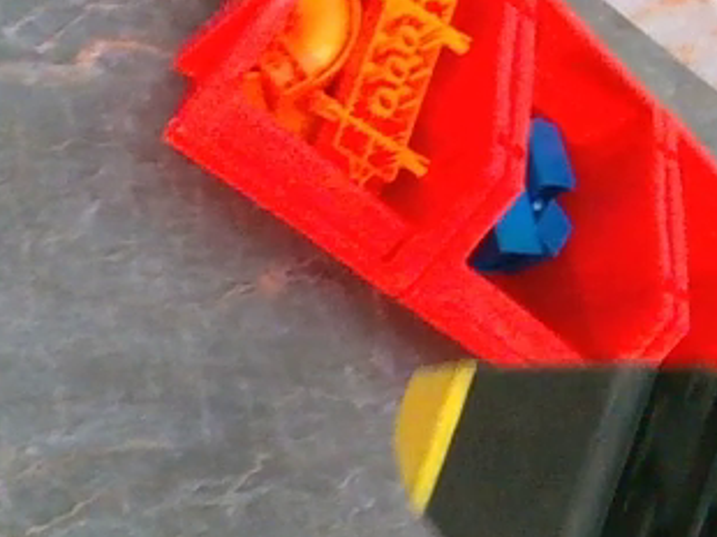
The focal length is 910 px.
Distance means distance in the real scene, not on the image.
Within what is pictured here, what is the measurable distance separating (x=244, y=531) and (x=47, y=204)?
0.438 feet

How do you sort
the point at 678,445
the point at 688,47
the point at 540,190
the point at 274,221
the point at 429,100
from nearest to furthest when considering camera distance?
the point at 678,445 → the point at 274,221 → the point at 429,100 → the point at 540,190 → the point at 688,47

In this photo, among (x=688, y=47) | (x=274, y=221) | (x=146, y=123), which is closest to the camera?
(x=146, y=123)

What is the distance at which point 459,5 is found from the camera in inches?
17.32

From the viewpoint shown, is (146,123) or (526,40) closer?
(146,123)

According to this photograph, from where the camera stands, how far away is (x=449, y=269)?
376 millimetres

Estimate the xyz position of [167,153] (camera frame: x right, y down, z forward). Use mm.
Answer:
(-75, -45, 352)

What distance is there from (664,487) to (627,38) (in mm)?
618

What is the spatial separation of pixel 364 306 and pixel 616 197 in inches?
6.49

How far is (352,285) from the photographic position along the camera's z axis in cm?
40.2

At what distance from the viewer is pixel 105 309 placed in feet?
1.012

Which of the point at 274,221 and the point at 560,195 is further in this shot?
the point at 560,195

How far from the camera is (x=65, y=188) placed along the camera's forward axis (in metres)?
0.312

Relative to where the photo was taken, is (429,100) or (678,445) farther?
(429,100)

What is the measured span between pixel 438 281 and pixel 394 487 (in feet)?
0.286

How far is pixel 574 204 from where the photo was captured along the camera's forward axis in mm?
507

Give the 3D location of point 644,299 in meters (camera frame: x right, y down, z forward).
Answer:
(0.131, 0.014, 0.437)

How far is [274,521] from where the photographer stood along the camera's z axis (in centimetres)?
33.1

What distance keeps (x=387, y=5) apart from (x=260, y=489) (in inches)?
8.17

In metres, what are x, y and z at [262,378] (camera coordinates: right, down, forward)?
(-0.037, 0.042, 0.349)

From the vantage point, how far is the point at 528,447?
0.190 meters

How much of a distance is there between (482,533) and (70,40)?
0.794 ft

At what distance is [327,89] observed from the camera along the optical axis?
0.389m
